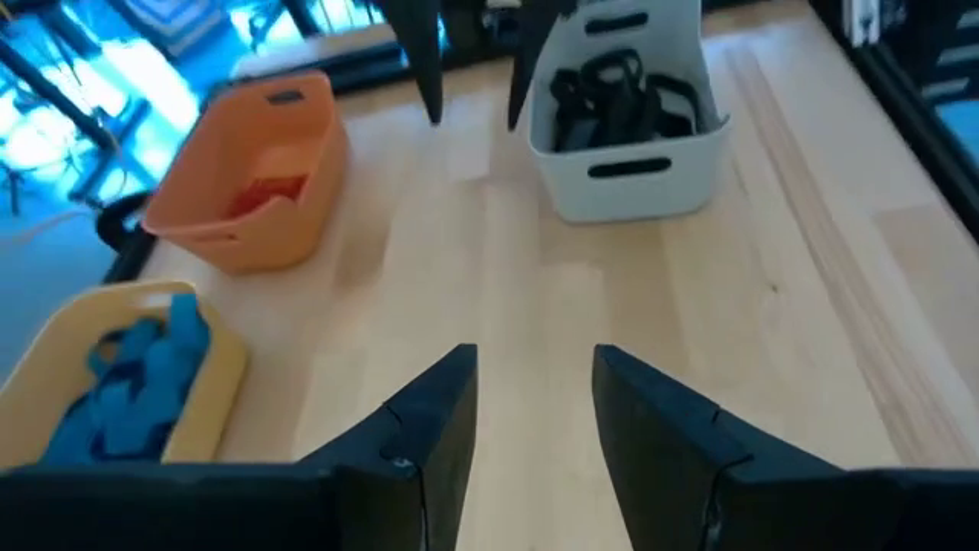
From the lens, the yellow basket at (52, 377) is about fifteen inches away.
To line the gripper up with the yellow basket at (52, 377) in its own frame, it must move six inches down.
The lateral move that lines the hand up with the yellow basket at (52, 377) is fourteen inches to the left.
